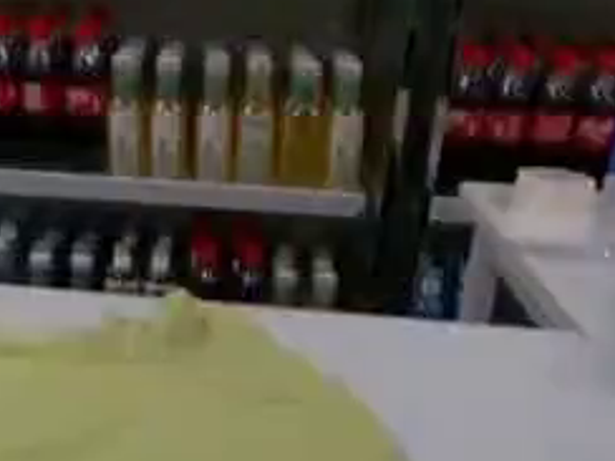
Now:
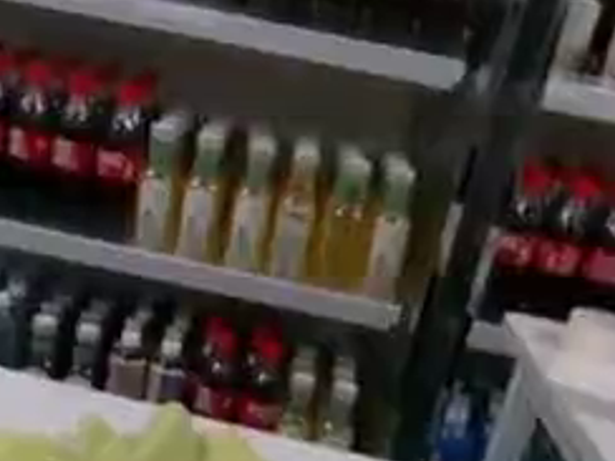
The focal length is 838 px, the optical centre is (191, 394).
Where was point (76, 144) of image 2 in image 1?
[44, 87]
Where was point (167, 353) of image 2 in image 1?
[157, 271]
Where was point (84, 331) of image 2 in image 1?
[77, 261]
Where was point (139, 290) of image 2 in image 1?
[123, 216]
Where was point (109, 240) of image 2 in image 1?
[88, 173]
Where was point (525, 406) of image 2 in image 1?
[487, 268]
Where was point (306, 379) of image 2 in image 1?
[288, 276]
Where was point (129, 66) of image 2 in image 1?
[81, 4]
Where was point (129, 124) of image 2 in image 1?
[90, 60]
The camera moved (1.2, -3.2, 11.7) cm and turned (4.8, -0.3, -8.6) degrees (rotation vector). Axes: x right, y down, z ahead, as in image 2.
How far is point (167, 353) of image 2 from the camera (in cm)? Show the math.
In image 1: (157, 271)
Lens distortion: small
Without the rotation = (157, 271) rotated by (-4.8, 0.3, 8.6) degrees = (175, 338)
Shift in y = 338 - 353 = -15 px
Pixels from centre = 338 - 394 = -56 px
Depth = (focal length * move down - pixels from centre * move ahead) / shift = (838 * (-3.2) - (-56) * 11.7) / (-15) = (-2681.6 - (-655.2)) / (-15) = -2026.4 / (-15) = 135.1 cm
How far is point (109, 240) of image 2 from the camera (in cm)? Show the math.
In image 1: (88, 173)
Lens distortion: small
Without the rotation = (88, 173) rotated by (-4.8, 0.3, 8.6) degrees = (123, 234)
Shift in x = 123 - 109 = 14 px
Pixels from centre = 123 - 191 = -68 px
Depth = (focal length * move right - pixels from centre * move ahead) / shift = (838 * 1.2 - (-68) * 11.7) / 14 = (1005.6 - (-795.6)) / 14 = 1801.2 / 14 = 128.7 cm
